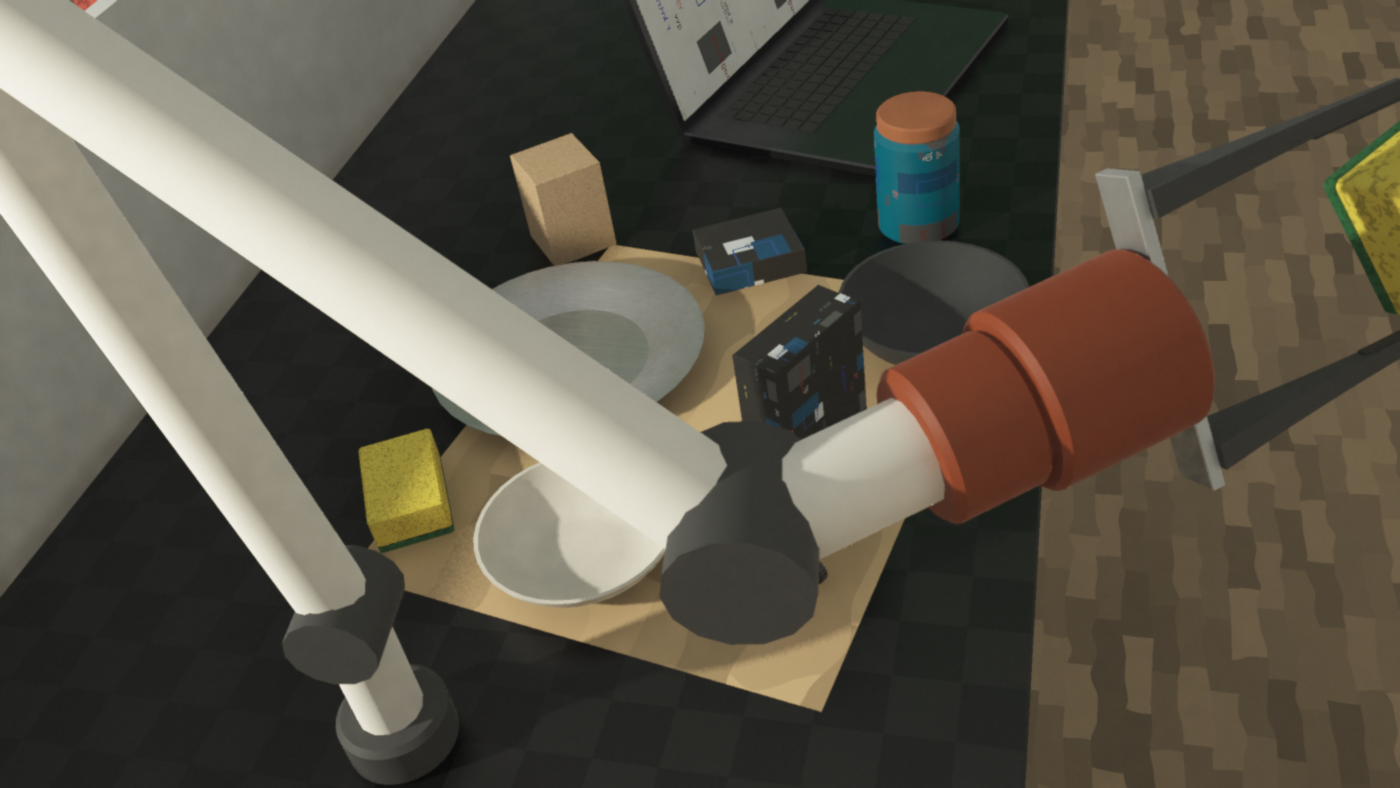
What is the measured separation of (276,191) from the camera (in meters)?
0.457

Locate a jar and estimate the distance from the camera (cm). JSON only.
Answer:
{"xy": [917, 167], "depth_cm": 110.3}

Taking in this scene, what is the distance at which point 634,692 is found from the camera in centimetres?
83.5

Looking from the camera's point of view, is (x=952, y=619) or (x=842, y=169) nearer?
(x=952, y=619)

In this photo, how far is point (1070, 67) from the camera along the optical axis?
293.3 cm

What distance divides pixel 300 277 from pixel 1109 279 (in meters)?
0.289

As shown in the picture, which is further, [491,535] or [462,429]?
[462,429]

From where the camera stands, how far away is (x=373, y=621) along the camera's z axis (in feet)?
2.387

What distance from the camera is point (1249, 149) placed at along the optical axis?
475mm

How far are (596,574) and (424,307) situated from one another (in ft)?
1.593

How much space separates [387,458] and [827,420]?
0.348 metres

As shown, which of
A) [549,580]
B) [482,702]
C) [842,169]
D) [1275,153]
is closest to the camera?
[1275,153]

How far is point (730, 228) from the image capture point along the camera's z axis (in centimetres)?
117.5

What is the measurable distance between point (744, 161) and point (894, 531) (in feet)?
1.736

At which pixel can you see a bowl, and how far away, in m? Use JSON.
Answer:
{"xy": [558, 543], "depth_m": 0.937}

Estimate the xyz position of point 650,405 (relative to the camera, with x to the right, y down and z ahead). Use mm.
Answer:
(-18, 4, 457)

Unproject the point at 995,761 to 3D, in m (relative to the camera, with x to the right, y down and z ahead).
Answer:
(0.175, 0.217, 0.764)

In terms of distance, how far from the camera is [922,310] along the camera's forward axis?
1.084 metres

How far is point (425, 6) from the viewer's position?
1.632m
